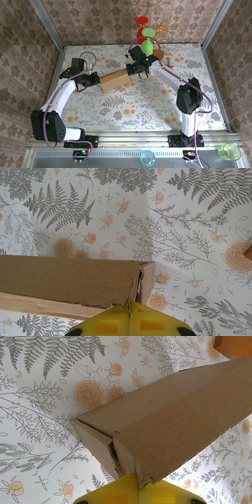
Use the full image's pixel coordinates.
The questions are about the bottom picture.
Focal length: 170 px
In this camera frame, the fingers aim at the paper box near (190,417) once they move up.
The gap between the jaw tips and the orange-brown box near (236,337) is about 0.415 m.
The lateral move that lines the hand up with the paper box near (190,417) is 0.030 m to the right.
